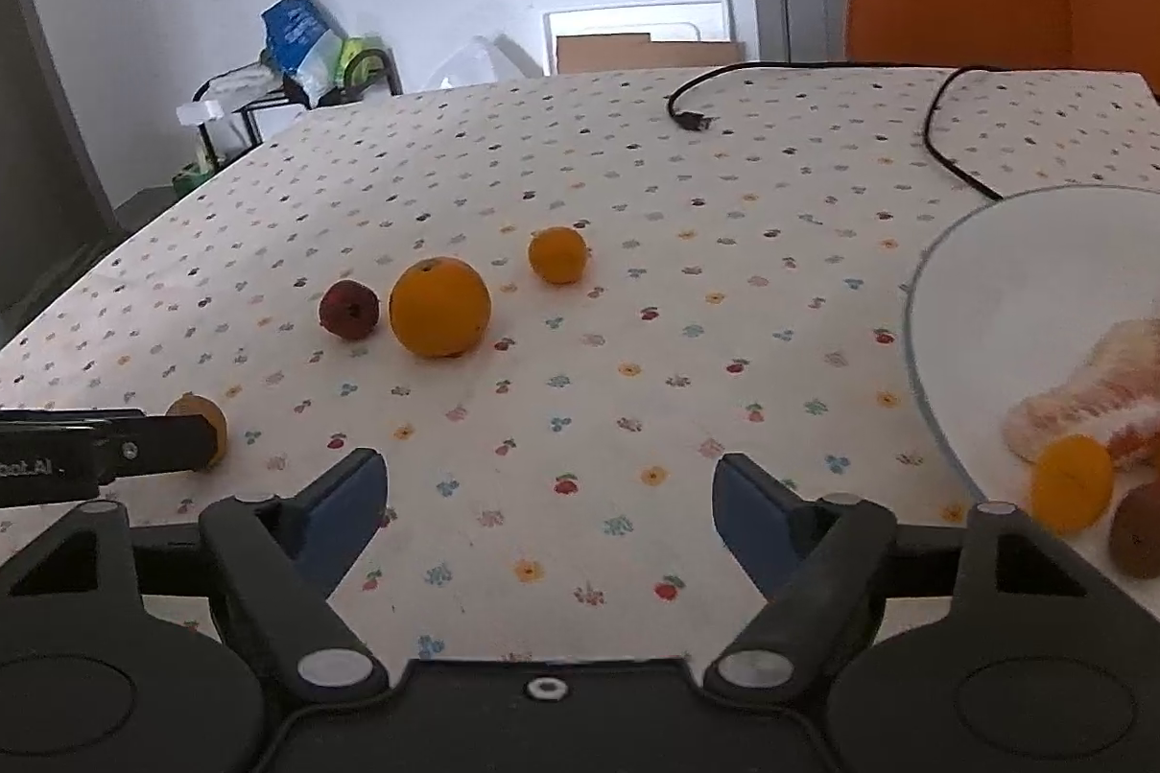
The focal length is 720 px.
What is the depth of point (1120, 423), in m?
0.151
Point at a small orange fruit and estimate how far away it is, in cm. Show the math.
Location: (556, 252)
Edges: (528, 255), (588, 255)
Size in pixels = 588 - 528 = 60 px
Actual size ≈ 2.5 cm
Distance = focal length · actual size / size in pixels = 720 · 2.5 / 60 = 30.0 cm
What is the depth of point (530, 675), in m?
0.057
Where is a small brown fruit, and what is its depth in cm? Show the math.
Location: (347, 309)
Edges: (323, 297), (376, 324)
Size in pixels = √((376 - 323)² + (324 - 297)²) = 59 px
Actual size ≈ 2.5 cm
Distance = focal length · actual size / size in pixels = 720 · 2.5 / 59 = 30.5 cm
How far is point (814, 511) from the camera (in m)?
0.095
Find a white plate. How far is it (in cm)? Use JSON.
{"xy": [1030, 278], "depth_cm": 21.2}
